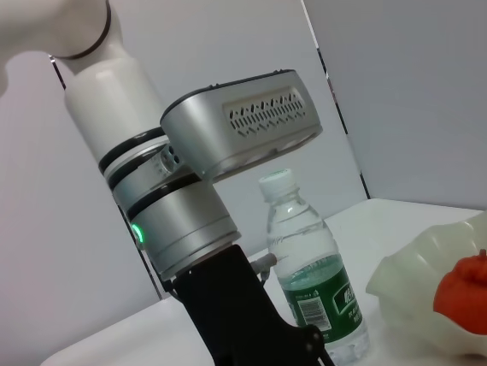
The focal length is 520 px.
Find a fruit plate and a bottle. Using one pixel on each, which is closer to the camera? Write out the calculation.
Fruit plate: at (405, 280), depth ≈ 48.6 cm
Bottle: at (310, 271), depth ≈ 44.0 cm
Depths: 44.0 < 48.6
Closer to the camera: bottle
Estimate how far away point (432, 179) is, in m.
0.765
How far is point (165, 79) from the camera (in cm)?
82.0
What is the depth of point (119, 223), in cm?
82.1
